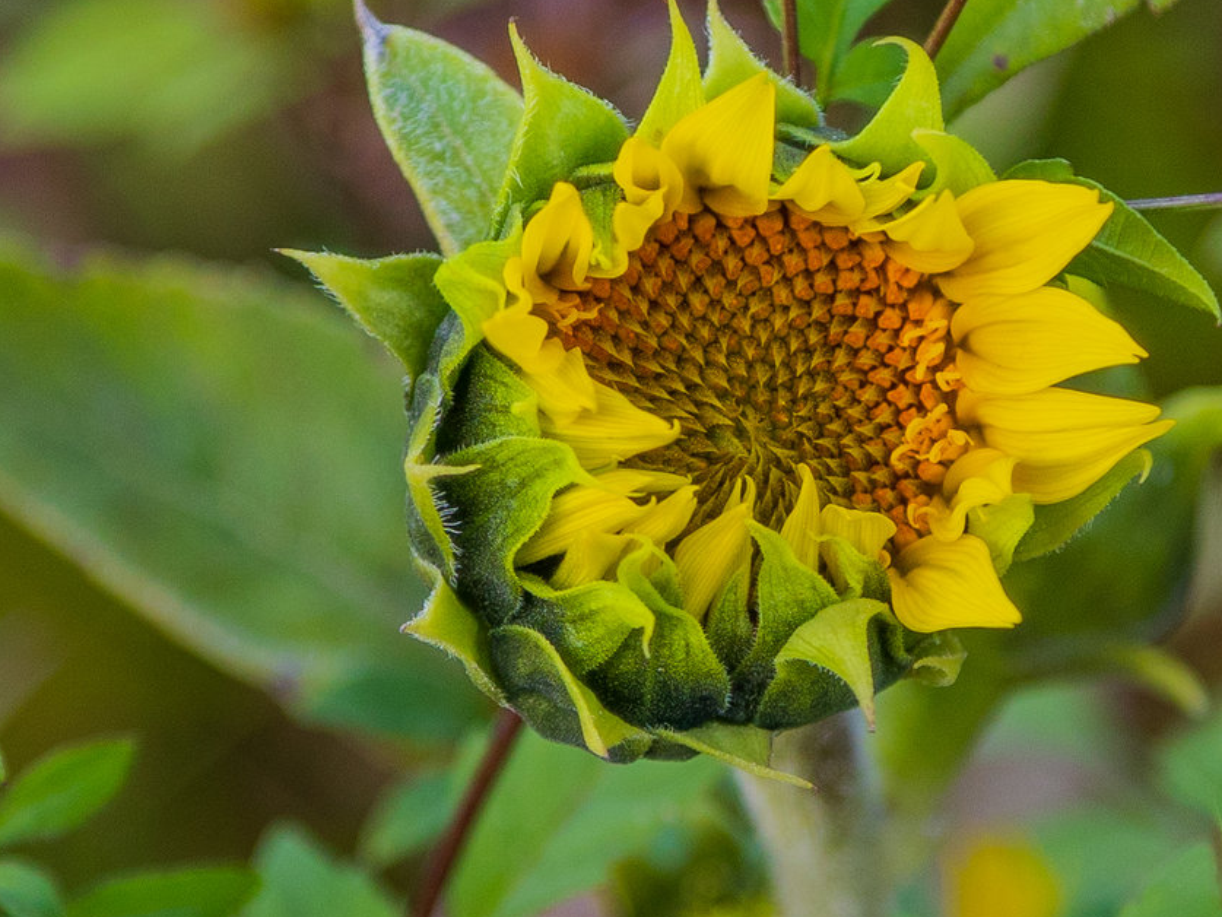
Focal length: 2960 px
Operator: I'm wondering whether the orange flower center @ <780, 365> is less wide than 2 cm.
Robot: no
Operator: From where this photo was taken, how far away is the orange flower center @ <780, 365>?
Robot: Around 21.2 cm.
